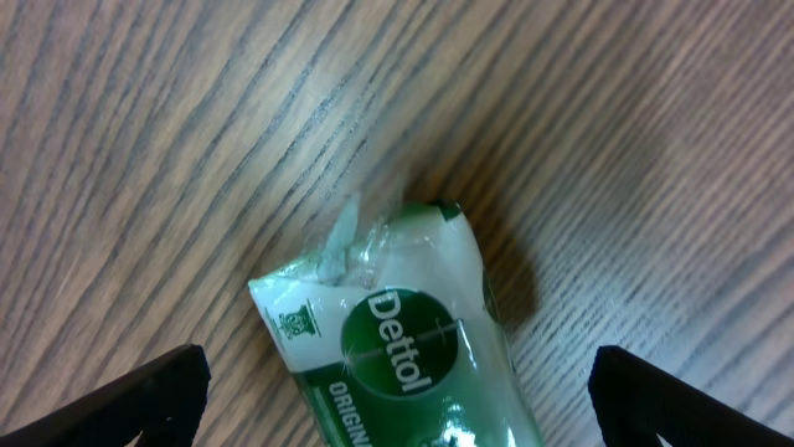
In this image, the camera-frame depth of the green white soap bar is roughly 9cm.
